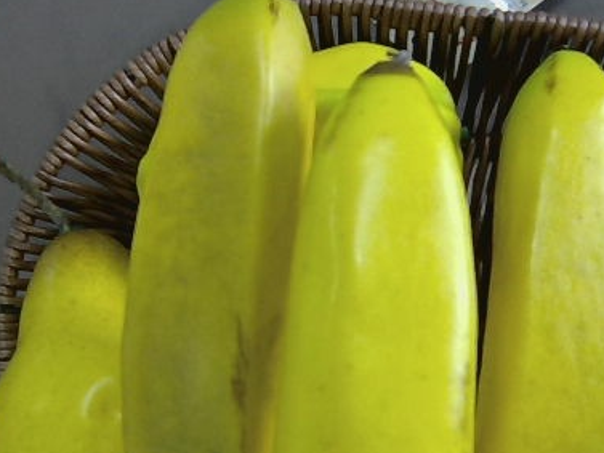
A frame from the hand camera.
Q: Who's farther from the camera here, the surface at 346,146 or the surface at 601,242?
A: the surface at 601,242
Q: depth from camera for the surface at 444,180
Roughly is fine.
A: 14 centimetres
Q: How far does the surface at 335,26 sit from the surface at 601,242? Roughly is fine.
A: 11 centimetres
